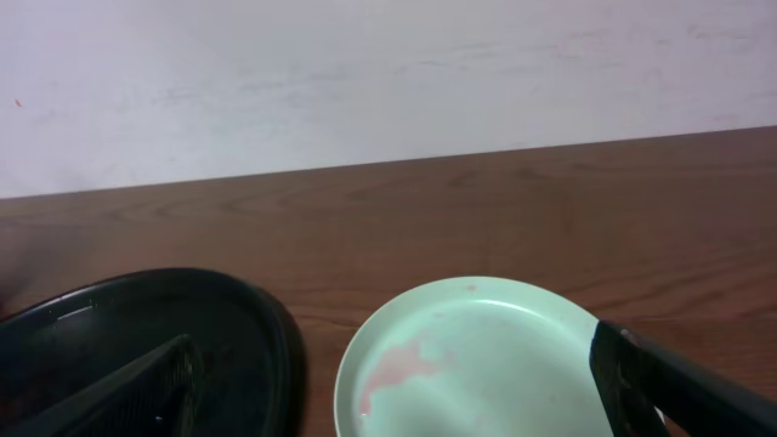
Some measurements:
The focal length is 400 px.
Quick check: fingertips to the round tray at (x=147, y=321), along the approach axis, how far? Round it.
That'd be 23 cm.

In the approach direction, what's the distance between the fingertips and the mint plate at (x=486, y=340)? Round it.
16 cm more.

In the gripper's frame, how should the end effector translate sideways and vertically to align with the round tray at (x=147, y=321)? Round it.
The gripper should go 23 cm to the left and 17 cm down.

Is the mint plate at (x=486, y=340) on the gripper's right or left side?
Should be right.

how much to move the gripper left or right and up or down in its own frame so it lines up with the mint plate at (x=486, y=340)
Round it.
To line the gripper up with the mint plate at (x=486, y=340) in its own frame, it should move 7 cm to the right and 13 cm down.

